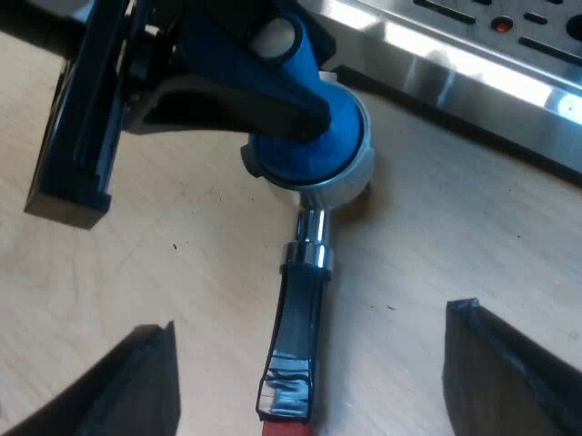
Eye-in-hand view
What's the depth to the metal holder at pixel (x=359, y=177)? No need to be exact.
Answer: around 26 centimetres
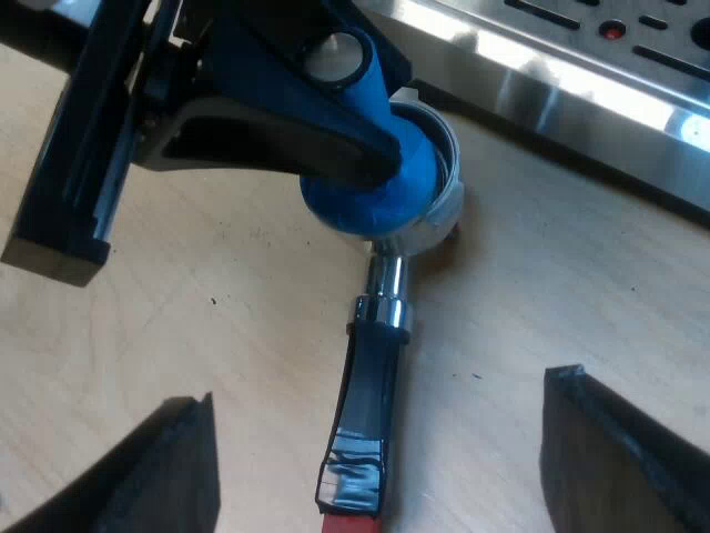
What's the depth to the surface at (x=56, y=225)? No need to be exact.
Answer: around 14 centimetres
